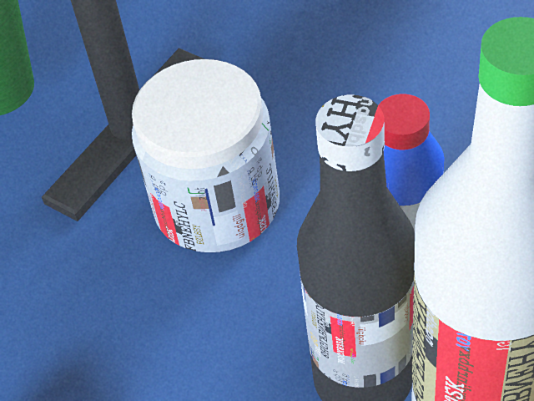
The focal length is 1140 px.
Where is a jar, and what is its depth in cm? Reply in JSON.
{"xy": [206, 154], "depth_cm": 66.9}
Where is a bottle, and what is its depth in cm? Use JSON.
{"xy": [356, 262], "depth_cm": 54.7}
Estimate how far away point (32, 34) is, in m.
0.889
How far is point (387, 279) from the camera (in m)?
0.557
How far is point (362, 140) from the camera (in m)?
0.494
